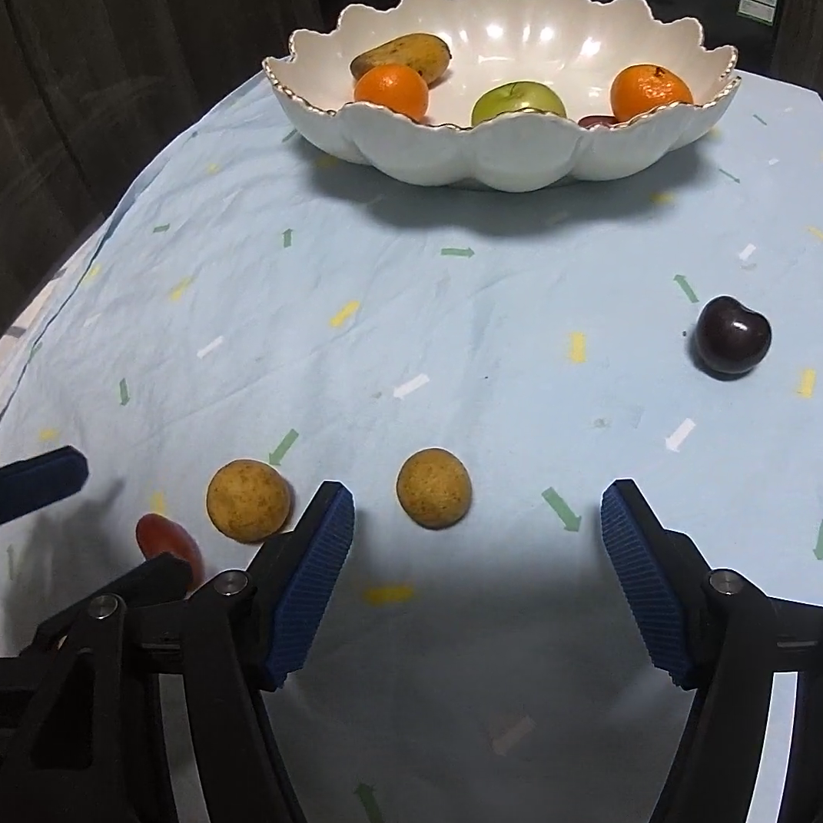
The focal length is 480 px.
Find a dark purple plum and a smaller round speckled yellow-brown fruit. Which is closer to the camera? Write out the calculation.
Dark purple plum: at (733, 336), depth ≈ 15.0 cm
Smaller round speckled yellow-brown fruit: at (433, 488), depth ≈ 13.0 cm
Comparison: 13.0 < 15.0
Answer: smaller round speckled yellow-brown fruit
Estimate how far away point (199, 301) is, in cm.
20.0
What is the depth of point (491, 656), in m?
0.114
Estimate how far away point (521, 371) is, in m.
0.170
